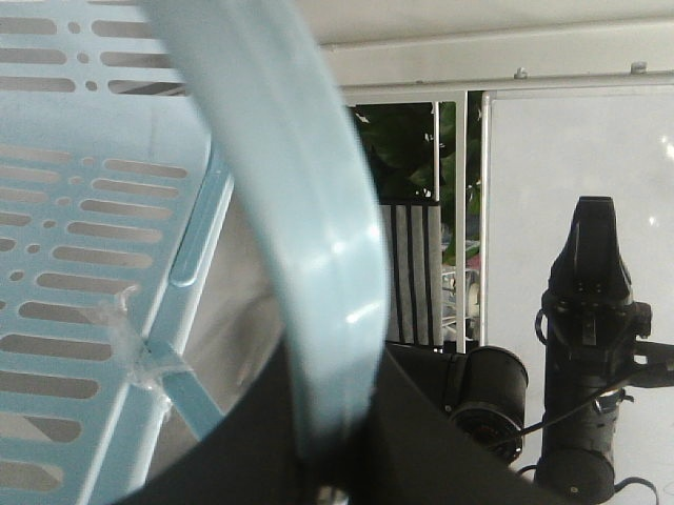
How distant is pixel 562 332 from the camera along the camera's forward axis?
389 millimetres

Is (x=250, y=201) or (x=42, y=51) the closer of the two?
(x=250, y=201)

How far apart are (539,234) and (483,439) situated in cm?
75.3

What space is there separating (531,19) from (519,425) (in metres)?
1.063

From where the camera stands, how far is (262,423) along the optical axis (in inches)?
3.08

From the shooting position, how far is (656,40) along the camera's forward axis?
44.57 inches

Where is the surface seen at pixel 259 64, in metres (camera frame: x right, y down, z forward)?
(-0.008, -0.021, 0.065)

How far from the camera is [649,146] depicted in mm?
972

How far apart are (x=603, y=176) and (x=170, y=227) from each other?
97.0 centimetres

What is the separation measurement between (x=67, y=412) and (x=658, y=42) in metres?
1.327

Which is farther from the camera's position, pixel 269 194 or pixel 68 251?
pixel 68 251

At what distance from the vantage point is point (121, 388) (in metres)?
0.218

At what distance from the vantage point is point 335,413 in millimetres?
85

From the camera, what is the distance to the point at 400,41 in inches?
52.70

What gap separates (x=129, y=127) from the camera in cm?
31.3

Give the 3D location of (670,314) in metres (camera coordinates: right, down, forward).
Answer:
(0.696, 0.170, 1.058)

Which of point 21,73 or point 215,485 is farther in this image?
point 21,73
